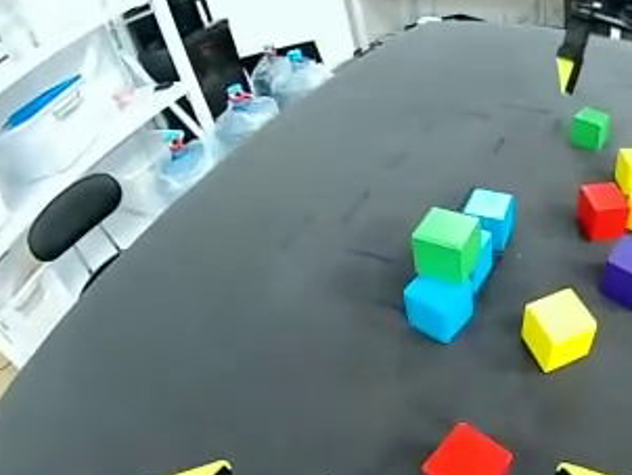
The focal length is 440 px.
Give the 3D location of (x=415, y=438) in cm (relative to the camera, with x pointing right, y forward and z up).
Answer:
(5.0, 21.0, -10.5)

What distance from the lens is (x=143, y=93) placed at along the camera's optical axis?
1.67 metres

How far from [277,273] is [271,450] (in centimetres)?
14.4

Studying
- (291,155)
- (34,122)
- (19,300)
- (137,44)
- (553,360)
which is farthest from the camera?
(137,44)

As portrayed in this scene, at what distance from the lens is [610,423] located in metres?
0.18

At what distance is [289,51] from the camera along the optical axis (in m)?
2.08

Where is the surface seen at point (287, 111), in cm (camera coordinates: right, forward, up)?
(-4.2, 58.6, 17.1)

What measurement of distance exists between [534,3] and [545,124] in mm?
2835

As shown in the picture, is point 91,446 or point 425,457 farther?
point 91,446

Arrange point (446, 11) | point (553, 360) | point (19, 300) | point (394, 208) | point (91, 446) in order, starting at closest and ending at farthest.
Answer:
1. point (553, 360)
2. point (91, 446)
3. point (394, 208)
4. point (19, 300)
5. point (446, 11)

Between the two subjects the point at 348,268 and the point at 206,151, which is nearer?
the point at 348,268

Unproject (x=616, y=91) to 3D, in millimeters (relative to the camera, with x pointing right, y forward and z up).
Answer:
(363, 442, 204)

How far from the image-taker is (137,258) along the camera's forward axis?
0.42 meters

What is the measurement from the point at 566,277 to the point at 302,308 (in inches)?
7.18

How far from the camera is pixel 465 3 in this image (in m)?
2.83

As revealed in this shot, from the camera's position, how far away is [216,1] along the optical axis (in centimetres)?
219.1

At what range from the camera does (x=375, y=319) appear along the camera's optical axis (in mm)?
278

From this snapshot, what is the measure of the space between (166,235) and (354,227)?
0.20m

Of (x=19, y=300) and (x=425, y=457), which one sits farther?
(x=19, y=300)

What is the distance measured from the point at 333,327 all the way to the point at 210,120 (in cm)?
163.3

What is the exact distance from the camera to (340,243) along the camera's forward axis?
0.34 metres

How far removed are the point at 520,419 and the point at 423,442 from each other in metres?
0.05

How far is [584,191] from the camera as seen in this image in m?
0.27
